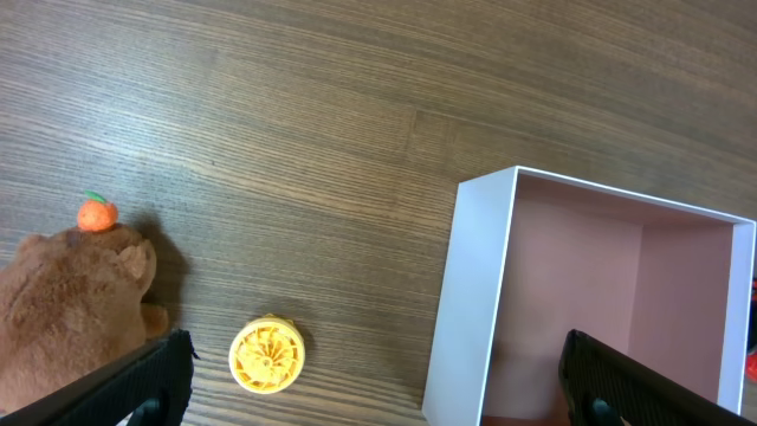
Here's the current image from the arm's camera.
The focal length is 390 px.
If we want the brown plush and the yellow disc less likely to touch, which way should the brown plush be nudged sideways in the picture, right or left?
left

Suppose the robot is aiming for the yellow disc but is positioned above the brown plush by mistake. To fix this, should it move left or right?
right

